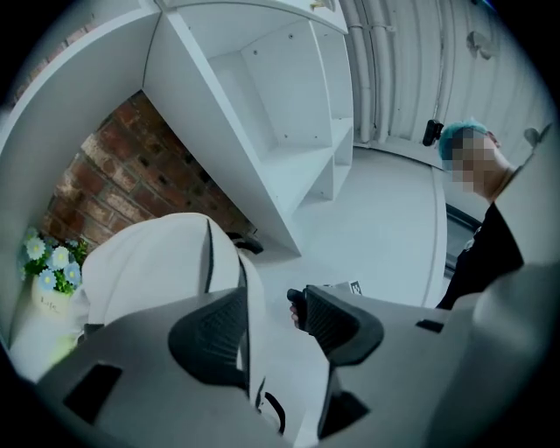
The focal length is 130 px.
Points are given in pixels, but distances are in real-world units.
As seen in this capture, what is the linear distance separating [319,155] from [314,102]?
165 millimetres

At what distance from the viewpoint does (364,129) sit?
3.040 ft

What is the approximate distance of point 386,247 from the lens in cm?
71.0

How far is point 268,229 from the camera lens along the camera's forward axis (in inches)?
20.01

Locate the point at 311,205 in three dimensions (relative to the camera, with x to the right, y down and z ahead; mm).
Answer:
(158, -88, 652)

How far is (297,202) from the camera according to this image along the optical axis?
0.35 meters

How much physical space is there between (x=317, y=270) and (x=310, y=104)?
27.89 inches

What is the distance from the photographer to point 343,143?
2.058ft

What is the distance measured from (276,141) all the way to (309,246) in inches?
18.51

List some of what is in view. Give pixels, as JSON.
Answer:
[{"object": "backpack", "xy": [153, 263]}]

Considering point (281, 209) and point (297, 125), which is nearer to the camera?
point (281, 209)

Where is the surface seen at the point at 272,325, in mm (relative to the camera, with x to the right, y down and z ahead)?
(-29, 424, 461)

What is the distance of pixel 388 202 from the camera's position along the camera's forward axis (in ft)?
2.81

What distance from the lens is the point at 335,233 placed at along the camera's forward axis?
872 mm

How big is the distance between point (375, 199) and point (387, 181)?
0.887ft

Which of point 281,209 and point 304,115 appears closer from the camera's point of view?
point 281,209

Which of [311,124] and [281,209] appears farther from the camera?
[311,124]

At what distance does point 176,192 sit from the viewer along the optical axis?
0.35 metres
